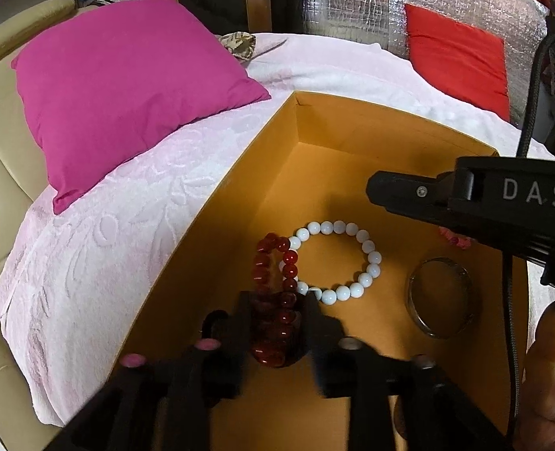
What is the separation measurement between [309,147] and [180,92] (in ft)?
0.695

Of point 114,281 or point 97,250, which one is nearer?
point 114,281

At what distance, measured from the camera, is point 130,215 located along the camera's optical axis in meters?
0.226

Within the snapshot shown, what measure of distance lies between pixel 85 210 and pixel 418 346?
14.37 inches

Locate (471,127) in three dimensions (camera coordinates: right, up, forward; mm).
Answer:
(373, 195, 335)

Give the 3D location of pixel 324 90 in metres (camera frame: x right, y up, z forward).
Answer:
(0.094, 0.273, 0.434)

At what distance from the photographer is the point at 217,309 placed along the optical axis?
153mm

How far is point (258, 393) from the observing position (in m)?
0.120

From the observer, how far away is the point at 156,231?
0.688 feet

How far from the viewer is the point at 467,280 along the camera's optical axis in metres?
0.148

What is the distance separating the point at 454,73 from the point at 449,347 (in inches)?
31.41

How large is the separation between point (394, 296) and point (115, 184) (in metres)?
0.326

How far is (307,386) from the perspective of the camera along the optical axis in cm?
12.1

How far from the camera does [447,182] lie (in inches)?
3.12

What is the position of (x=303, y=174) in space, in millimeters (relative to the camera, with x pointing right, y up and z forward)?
(25, 48, 227)

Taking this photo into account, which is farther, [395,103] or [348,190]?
[395,103]

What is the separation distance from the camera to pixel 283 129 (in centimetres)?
20.6

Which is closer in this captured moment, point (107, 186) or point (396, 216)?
point (396, 216)

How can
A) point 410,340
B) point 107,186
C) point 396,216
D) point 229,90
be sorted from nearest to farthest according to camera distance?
point 410,340, point 396,216, point 107,186, point 229,90

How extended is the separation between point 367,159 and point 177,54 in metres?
0.325

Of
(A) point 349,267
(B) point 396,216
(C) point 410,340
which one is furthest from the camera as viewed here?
(B) point 396,216

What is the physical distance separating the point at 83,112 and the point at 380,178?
0.347 metres

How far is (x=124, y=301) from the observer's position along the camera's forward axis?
167mm
